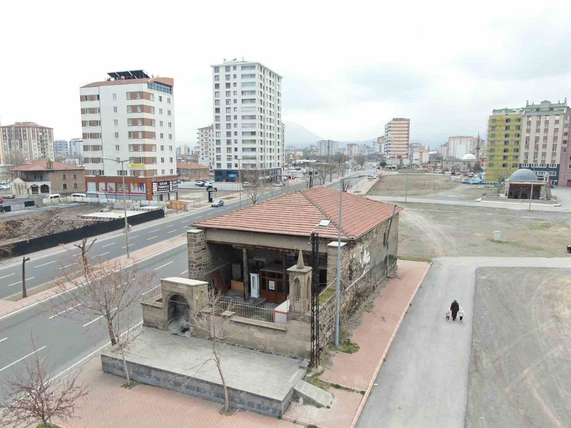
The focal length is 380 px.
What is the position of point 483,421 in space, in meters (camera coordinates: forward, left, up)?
(13.02, -6.69, -7.03)

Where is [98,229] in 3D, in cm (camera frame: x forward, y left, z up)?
(4447, 2165, -175)

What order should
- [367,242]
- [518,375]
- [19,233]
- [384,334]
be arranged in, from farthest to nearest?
[19,233] → [367,242] → [384,334] → [518,375]

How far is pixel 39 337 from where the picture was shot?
1930 centimetres

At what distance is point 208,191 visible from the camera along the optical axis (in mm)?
71750

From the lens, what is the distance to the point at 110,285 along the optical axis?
16984 mm

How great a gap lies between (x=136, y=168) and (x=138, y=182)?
2429 millimetres

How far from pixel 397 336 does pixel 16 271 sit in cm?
3059

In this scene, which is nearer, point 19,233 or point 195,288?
point 195,288

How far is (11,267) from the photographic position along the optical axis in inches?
1296

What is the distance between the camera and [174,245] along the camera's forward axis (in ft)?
129

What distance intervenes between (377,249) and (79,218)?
43839 mm

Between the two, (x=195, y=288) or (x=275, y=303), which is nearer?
(x=195, y=288)

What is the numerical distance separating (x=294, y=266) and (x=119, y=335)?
8937 mm

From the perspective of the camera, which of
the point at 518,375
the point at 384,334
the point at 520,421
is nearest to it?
the point at 520,421

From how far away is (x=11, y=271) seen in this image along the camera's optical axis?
31656 millimetres

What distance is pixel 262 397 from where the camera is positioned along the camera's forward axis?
13414mm

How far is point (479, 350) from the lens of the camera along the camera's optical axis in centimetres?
1775

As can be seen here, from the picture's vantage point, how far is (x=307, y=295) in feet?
52.6

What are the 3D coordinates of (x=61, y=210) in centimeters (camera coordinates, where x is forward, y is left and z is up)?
(5734, 3335, 45)

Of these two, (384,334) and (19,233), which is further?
(19,233)

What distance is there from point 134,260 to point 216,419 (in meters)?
20.3

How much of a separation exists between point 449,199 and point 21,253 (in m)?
69.8
